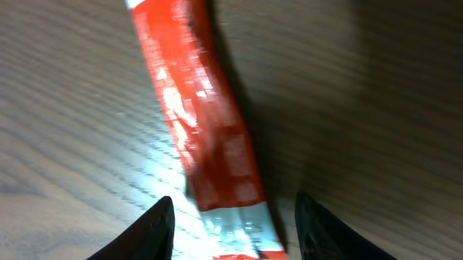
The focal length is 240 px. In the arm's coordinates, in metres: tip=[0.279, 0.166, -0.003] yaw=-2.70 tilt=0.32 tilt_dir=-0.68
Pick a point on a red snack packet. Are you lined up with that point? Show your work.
Red snack packet: pixel (210, 133)
Going straight down, the gripper lands at: (228, 214)
Error right in the image ≈ -0.007 m
Error up in the image ≈ 0.033 m
Image right, in the arm's axes = (cos(yaw), sin(yaw)) = (cos(-2.70), sin(-2.70)) = (-0.904, -0.427)
Image up, in the arm's axes = (-sin(yaw), cos(yaw)) = (0.427, -0.904)
Move = error right × image right + error up × image up = -0.007 × (-0.904, -0.427) + 0.033 × (0.427, -0.904) = (0.020, -0.027) m
New position = tip + move = (0.279, 0.166) + (0.020, -0.027) = (0.299, 0.139) m
Distance to move = √(0.020² + (-0.027)²) = 0.034 m
Lined up (within 0.02 m)? 0.034 ≥ 0.02, so no
